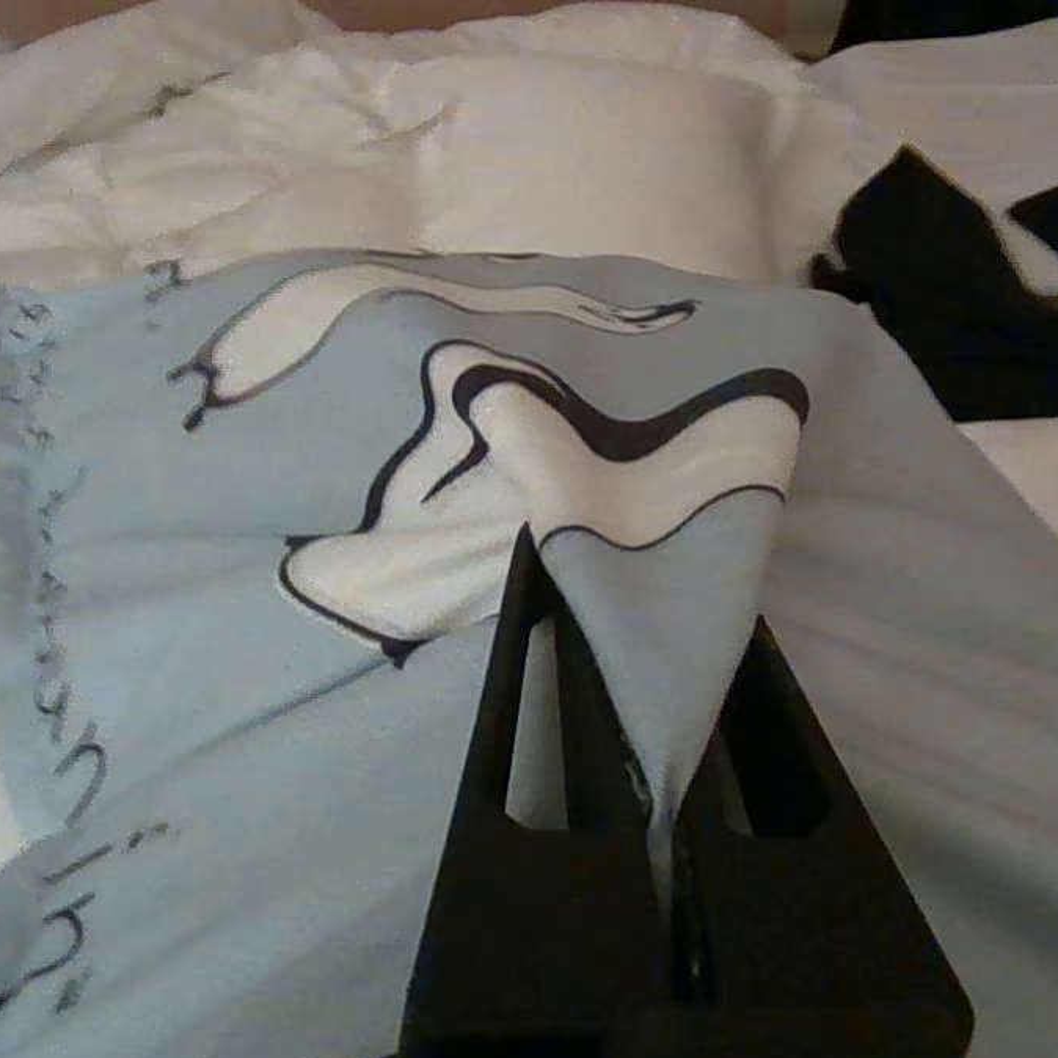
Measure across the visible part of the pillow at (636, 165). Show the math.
Physical span ~ 37.1 cm
Edges: (420, 145), (764, 178)
Span in the image = sqrt((764 - 420)**2 + (178 - 145)**2) = 346 px
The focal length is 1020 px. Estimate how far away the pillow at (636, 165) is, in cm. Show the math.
Depth = focal length * physical span / span in the image = 1020 * 37.1 / 346 = 109.4 cm
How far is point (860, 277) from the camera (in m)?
1.013
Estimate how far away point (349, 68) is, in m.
1.221
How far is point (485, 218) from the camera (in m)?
0.965
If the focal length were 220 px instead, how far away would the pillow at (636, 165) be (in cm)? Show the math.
Depth = focal length * physical span / span in the image = 220 * 37.1 / 346 = 23.6 cm
